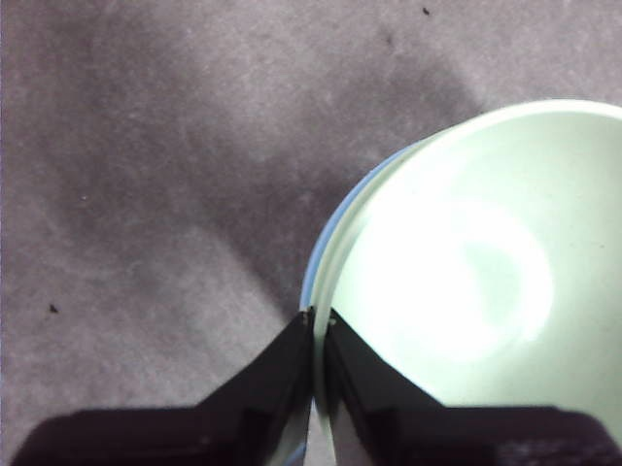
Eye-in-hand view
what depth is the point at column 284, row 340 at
That's 4.2 inches.
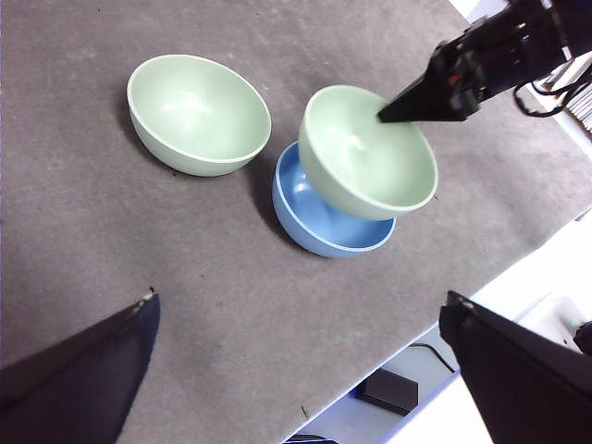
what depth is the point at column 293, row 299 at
That's 15.7 inches.
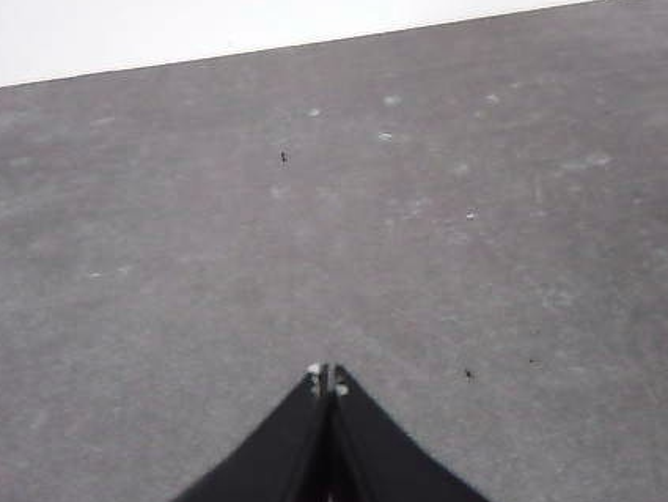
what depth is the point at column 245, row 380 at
That's 12.6 inches.
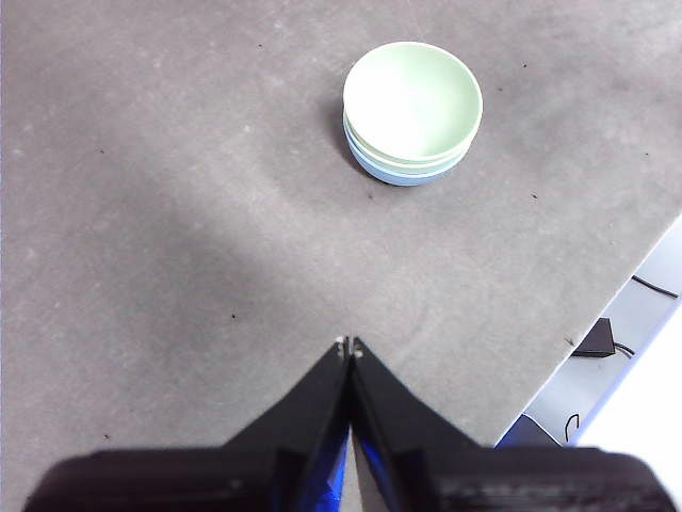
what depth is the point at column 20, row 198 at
That's 19.9 inches.
